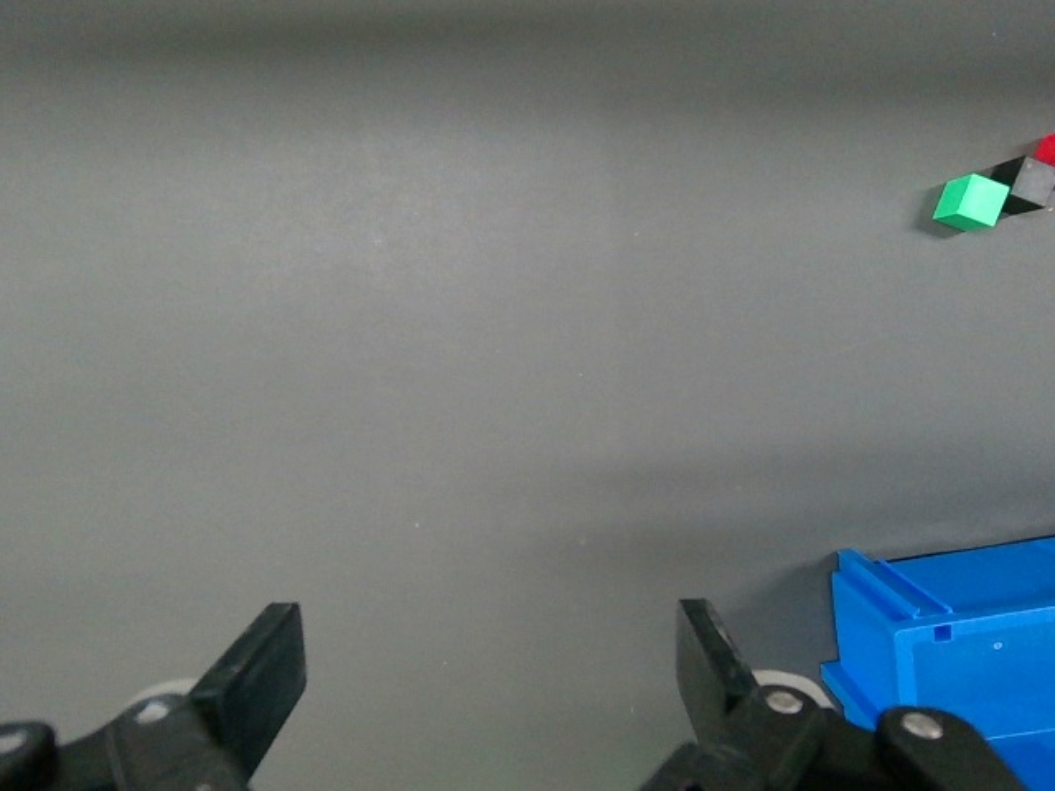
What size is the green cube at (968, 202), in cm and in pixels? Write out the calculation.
Real size: about 4.7 cm
Opposite edges: (943, 191), (997, 214)
Apparent size = sqrt((997 - 943)^2 + (214 - 191)^2) = 59 px
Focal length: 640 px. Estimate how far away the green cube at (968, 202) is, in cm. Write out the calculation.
Distance = focal length * real size / apparent size = 640 * 4.7 / 59 = 51.0 cm
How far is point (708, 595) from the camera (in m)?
0.623
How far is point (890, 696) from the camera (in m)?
0.530
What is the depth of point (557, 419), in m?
0.599
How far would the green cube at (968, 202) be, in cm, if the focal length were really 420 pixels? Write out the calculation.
Distance = focal length * real size / apparent size = 420 * 4.7 / 59 = 33.5 cm
